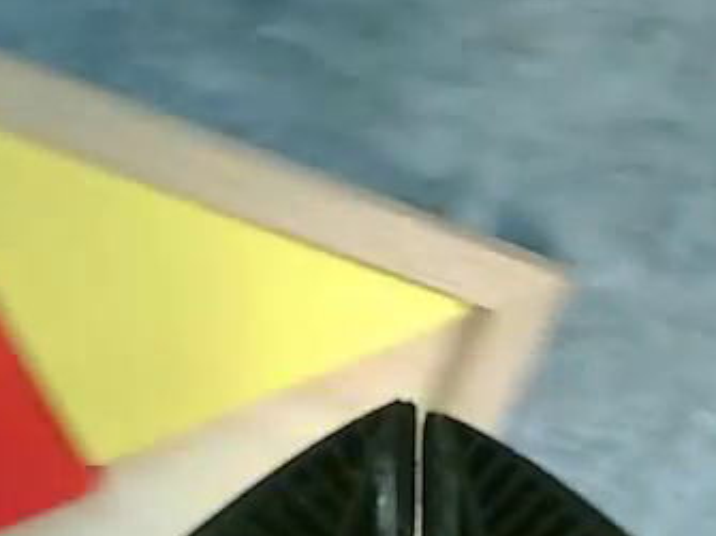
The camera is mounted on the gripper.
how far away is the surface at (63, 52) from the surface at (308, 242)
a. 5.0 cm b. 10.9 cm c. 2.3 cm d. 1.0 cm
a. 5.0 cm
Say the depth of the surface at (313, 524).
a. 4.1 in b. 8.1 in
a. 4.1 in
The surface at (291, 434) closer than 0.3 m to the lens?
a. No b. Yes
b. Yes
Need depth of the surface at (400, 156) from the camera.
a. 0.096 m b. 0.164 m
b. 0.164 m
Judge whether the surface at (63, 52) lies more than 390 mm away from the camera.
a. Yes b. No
b. No
